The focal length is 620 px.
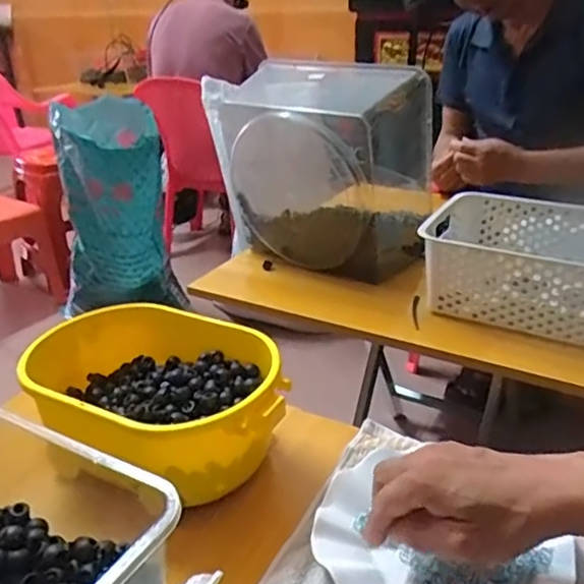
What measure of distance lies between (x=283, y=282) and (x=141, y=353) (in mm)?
335

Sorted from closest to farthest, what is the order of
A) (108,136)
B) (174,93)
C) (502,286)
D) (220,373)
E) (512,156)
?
1. (220,373)
2. (502,286)
3. (512,156)
4. (108,136)
5. (174,93)

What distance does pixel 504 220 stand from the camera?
3.004 feet

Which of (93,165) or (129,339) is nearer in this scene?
(129,339)

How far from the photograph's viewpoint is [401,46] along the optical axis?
5.716 feet

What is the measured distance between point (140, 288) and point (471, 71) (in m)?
0.993

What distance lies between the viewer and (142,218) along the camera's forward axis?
5.077 ft

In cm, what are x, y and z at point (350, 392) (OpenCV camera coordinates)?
(15.6, 26.7, 163.8)

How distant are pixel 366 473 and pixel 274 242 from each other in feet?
1.707

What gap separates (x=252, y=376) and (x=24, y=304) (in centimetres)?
189.2

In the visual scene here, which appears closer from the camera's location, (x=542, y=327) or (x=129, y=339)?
(x=129, y=339)

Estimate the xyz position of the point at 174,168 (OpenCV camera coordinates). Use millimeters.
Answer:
(-415, -437, 2175)

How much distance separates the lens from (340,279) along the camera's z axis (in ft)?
3.092

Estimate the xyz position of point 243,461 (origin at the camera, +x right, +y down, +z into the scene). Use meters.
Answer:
(-0.040, 0.142, 0.515)

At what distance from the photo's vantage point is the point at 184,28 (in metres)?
1.985

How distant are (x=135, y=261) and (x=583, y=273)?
1.186 meters

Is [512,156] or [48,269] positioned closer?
[512,156]

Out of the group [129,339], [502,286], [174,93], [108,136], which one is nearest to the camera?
[129,339]

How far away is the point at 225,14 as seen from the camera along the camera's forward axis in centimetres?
187.3

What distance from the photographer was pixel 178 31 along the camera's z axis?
199.7cm

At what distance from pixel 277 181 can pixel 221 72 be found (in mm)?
756

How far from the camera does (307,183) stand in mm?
1316

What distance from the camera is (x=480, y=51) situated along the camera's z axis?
1.341 meters
